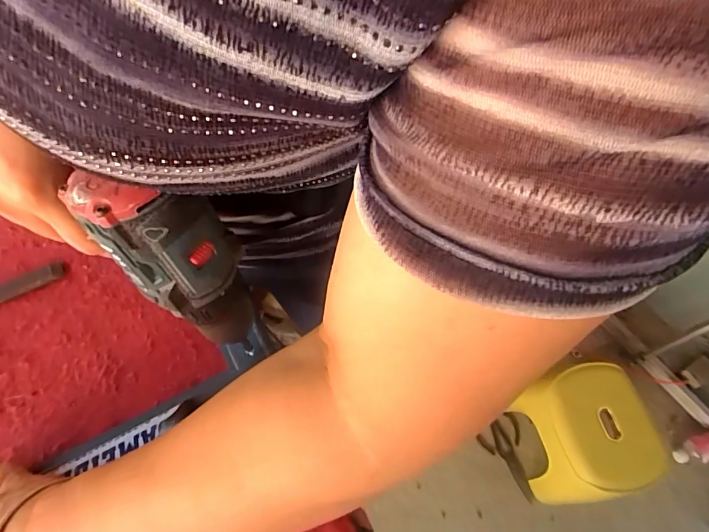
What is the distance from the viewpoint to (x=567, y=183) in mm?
91

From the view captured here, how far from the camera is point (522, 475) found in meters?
1.07

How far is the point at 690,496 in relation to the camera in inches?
41.97

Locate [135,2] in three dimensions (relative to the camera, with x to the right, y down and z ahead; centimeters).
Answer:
(-5.0, -6.1, 9.7)

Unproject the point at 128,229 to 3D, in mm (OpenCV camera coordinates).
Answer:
(-103, -17, 192)

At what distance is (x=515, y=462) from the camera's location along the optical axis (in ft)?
3.55

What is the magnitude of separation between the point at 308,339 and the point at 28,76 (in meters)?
0.14

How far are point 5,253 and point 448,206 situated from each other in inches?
18.10

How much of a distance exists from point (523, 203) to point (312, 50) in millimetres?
61

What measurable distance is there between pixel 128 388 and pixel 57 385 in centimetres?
5.8

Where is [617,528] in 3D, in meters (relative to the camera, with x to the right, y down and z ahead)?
(0.653, 0.650, 1.037)

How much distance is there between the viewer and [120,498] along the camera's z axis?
8.18 inches

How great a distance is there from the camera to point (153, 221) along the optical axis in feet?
0.63

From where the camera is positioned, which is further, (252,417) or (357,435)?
(252,417)

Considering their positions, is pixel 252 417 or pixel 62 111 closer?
pixel 62 111

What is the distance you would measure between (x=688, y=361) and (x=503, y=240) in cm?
138.5

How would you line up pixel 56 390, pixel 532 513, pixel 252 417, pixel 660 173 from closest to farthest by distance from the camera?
pixel 660 173 < pixel 252 417 < pixel 56 390 < pixel 532 513

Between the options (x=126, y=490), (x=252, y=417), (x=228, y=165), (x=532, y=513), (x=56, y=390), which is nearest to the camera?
(x=228, y=165)

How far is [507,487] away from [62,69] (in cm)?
121.3

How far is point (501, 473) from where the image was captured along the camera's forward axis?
1.07m

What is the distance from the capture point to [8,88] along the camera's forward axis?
0.12m

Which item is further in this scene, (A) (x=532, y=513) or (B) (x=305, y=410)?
(A) (x=532, y=513)

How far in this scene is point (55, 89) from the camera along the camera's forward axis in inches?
4.64
